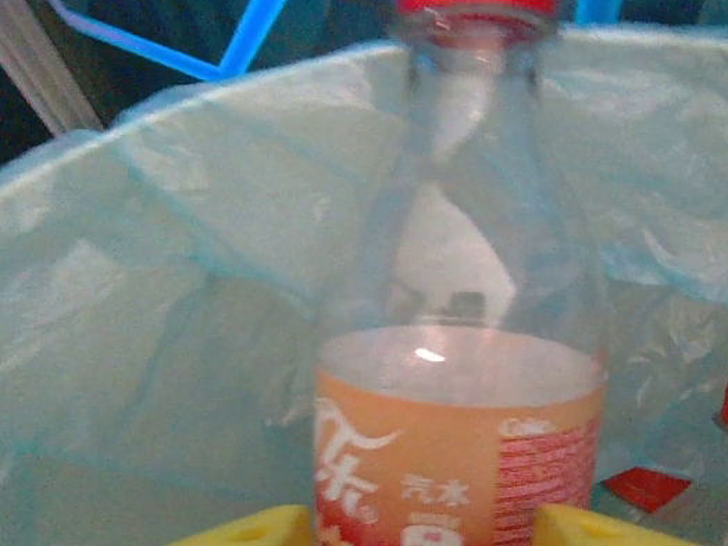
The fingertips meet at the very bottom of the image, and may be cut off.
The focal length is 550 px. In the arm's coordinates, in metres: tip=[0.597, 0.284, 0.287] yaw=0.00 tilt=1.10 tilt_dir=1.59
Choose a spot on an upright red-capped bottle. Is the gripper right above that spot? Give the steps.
Upright red-capped bottle: pixel (460, 435)
Where the gripper would land: (421, 531)
Gap right in the picture ≈ 0.007 m
Gap up in the picture ≈ 0.012 m
Picture right, in the arm's axes = (cos(yaw), sin(yaw)) = (cos(0.00), sin(0.00)) = (1.000, 0.000)
Picture up, in the arm's axes = (-sin(yaw), cos(yaw)) = (0.000, 1.000)
Move = gap right × picture right + gap up × picture up = 0.007 × (1.000, 0.000) + 0.012 × (0.000, 1.000) = (0.007, 0.012) m
New position = tip + move = (0.597, 0.284) + (0.007, 0.012) = (0.604, 0.296) m
Length of the move = √(0.007² + 0.012²) = 0.014 m
Lined up (within 0.02 m)? 0.014 < 0.02, so yes
